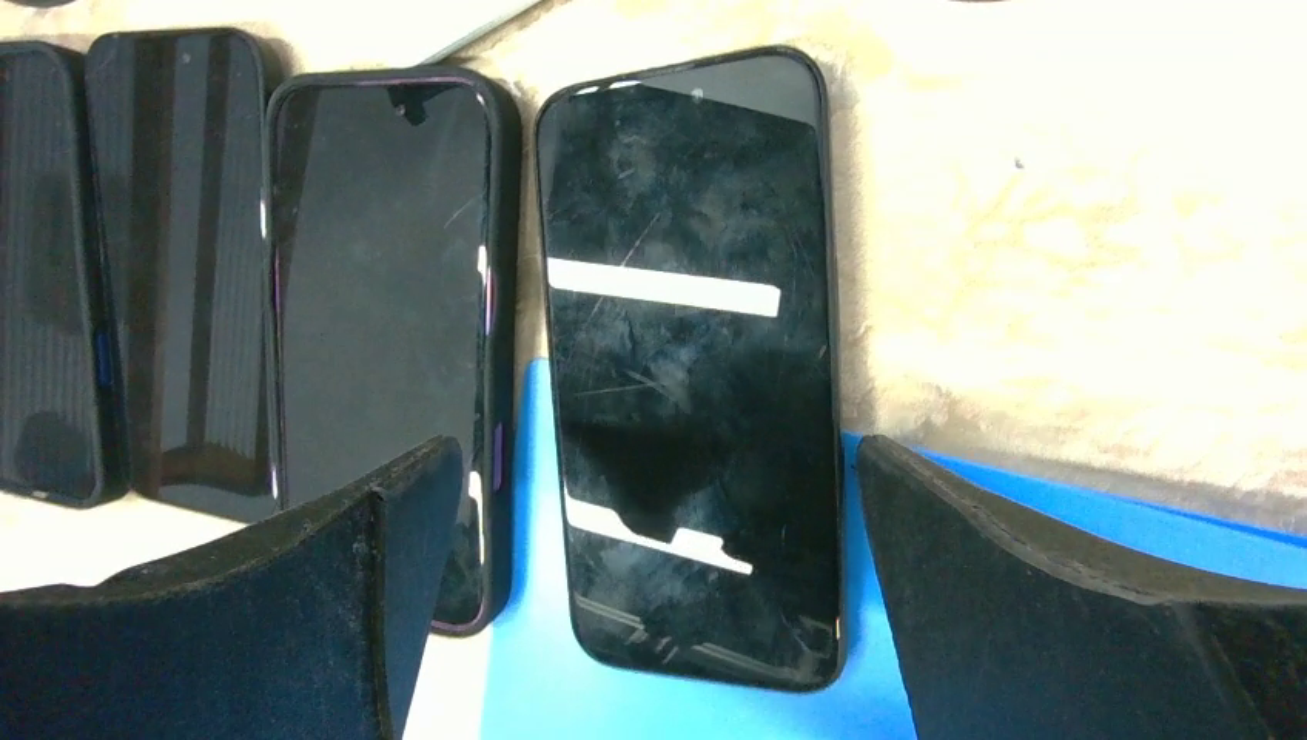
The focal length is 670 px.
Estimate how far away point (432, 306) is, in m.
0.176
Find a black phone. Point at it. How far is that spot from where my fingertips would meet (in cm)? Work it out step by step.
Where the fingertips would meet: pixel (658, 449), depth ~ 15.0 cm
Black phone: pixel (683, 147), depth ~ 15.1 cm
Ahead = object depth - fingertip depth = 15.1 - 15.0 = 0.1 cm
Right of the fingertips ~ 0.6 cm
Down from the fingertips ~ -6.8 cm
Distance = sqrt(ahead**2 + right**2 + down**2) = sqrt(0.1**2 + 0.6**2 + (-6.8)**2) = 6.8 cm
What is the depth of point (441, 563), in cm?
13.8
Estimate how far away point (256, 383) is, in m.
0.199
